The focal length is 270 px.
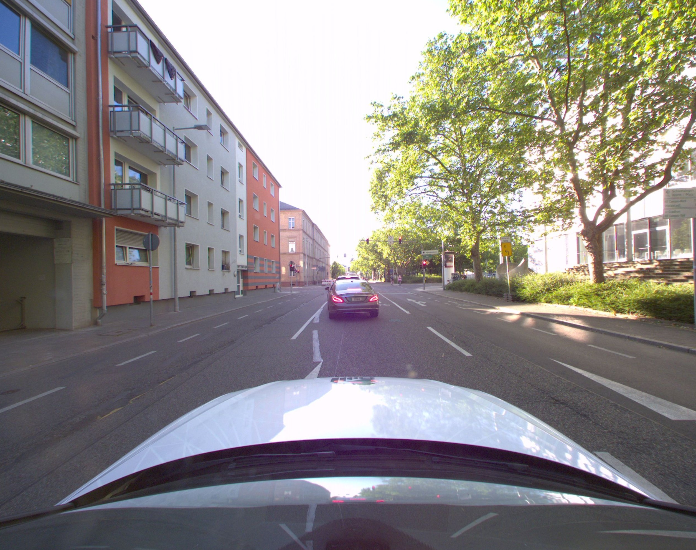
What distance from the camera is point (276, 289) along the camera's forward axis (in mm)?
29653

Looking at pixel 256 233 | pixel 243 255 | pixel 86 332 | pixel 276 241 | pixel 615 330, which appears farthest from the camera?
pixel 276 241

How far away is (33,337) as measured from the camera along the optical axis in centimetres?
740

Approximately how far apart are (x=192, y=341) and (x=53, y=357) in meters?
2.61

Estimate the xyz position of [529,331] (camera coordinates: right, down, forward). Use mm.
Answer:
(4970, 1516, 7338)

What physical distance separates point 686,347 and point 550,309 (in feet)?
17.9

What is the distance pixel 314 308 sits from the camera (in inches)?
531

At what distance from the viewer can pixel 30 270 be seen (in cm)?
866

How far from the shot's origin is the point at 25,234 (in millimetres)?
7682

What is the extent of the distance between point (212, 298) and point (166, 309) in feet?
13.2

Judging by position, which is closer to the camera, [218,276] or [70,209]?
[70,209]

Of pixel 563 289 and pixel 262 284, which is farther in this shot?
pixel 262 284

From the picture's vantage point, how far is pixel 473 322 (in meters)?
8.75

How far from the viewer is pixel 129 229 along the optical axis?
33.8 feet

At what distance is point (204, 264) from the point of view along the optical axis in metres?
15.5

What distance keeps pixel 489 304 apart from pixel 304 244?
40.8 meters

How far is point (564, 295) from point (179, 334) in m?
14.4

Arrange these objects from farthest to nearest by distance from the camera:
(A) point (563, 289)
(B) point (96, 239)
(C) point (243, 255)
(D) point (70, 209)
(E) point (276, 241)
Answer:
1. (E) point (276, 241)
2. (C) point (243, 255)
3. (A) point (563, 289)
4. (B) point (96, 239)
5. (D) point (70, 209)

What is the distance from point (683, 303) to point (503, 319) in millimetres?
4343

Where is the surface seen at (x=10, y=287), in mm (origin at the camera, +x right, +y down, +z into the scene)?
(-10793, 387, 8657)

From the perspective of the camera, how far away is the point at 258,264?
24.5m

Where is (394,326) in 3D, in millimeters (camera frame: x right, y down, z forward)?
(1413, 1539, 8163)

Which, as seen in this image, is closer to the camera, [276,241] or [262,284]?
[262,284]
